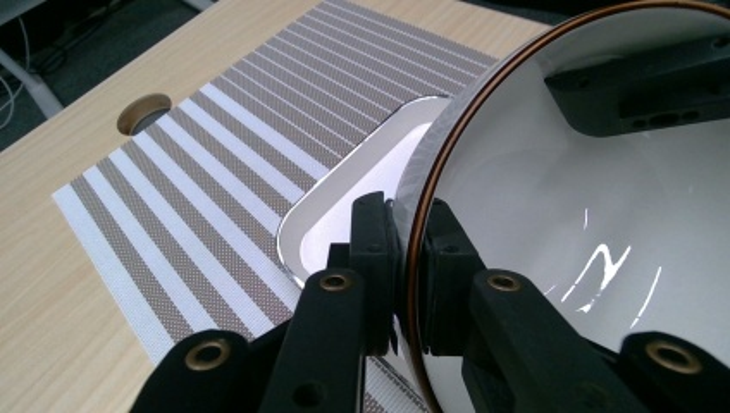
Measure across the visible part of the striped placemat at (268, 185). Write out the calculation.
Physical size: about 30.1 cm
Edge pixels: (113, 296), (462, 47)
Size in the image = sqrt((462 - 113)^2 + (296 - 47)^2) = 429 px
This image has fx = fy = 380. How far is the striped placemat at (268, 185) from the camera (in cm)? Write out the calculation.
Distance from the camera = focal length * physical size / size in the image = 380 * 30.1 / 429 = 26.7 cm
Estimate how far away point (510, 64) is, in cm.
8.3
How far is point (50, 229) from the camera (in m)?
0.27
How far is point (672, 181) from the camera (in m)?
0.12
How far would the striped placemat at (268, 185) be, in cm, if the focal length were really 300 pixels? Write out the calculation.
Distance from the camera = focal length * physical size / size in the image = 300 * 30.1 / 429 = 21.0 cm
